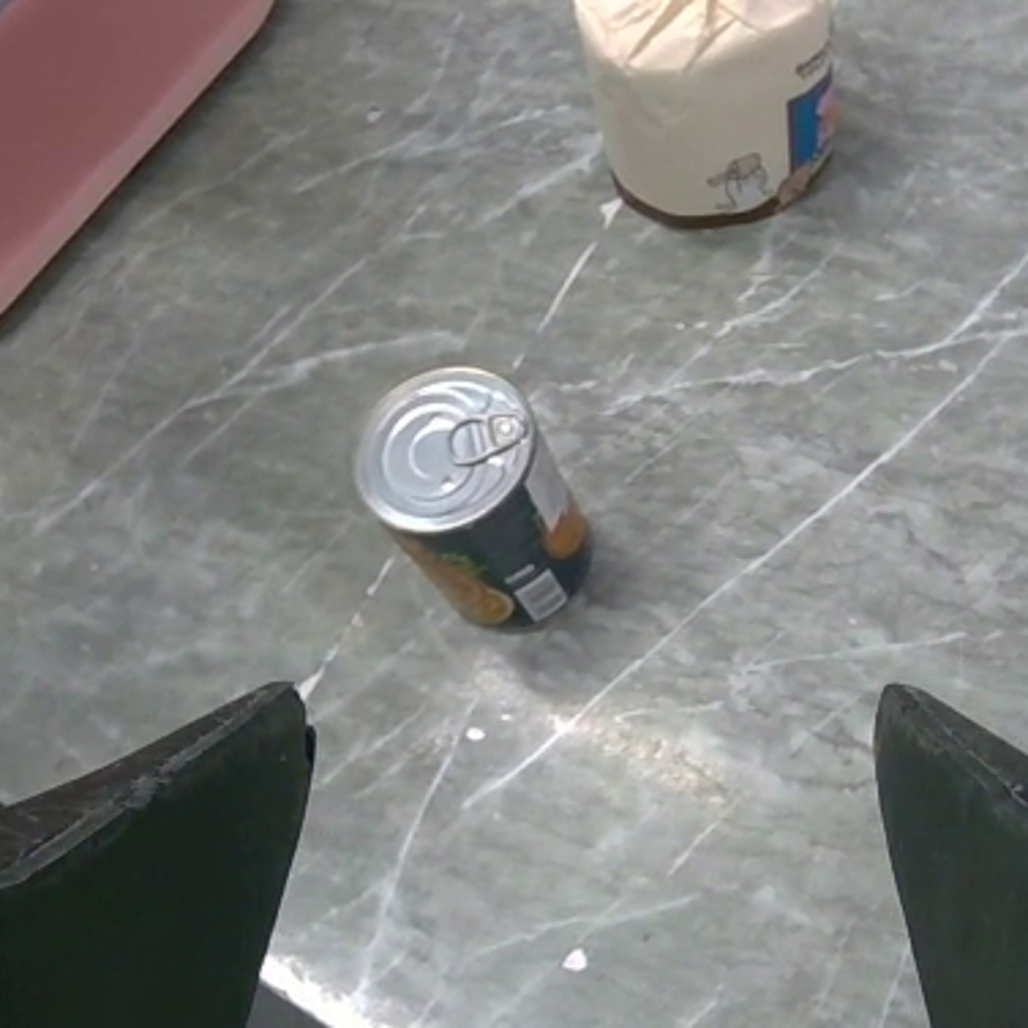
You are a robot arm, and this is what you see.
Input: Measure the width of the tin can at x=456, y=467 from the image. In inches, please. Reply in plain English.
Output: The tin can at x=456, y=467 is approximately 2.7 inches in width.
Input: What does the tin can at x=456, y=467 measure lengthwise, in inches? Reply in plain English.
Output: The longest visible dimension of the tin can at x=456, y=467 is 4.8 inches.
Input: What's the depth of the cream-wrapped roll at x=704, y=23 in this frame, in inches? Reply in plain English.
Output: By my estimate, the cream-wrapped roll at x=704, y=23 is 18.0 inches from the camera.
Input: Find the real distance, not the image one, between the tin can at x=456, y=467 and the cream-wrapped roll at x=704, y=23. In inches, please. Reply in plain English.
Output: Measured point to point, the tin can at x=456, y=467 and the cream-wrapped roll at x=704, y=23 are 8.9 inches apart.
